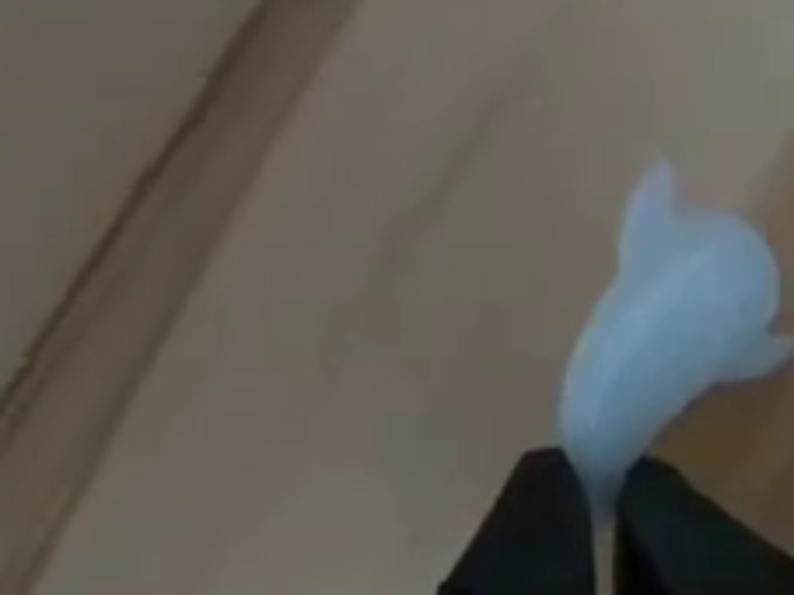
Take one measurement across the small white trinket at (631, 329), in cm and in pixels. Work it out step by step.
Physical size ≈ 2.5 cm
Edges: (561, 383), (762, 231)
Size in pixels = √((762 − 561)² + (383 − 231)²) = 252 px
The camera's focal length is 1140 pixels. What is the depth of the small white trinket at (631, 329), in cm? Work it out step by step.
Depth = focal length × physical size ÷ size in pixels = 1140 × 2.5 ÷ 252 = 11.3 cm
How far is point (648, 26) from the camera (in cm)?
10.9
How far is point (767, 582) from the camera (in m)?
0.079
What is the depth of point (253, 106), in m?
0.110
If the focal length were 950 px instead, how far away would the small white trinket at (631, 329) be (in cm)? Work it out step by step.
Depth = focal length × physical size ÷ size in pixels = 950 × 2.5 ÷ 252 = 9.4 cm
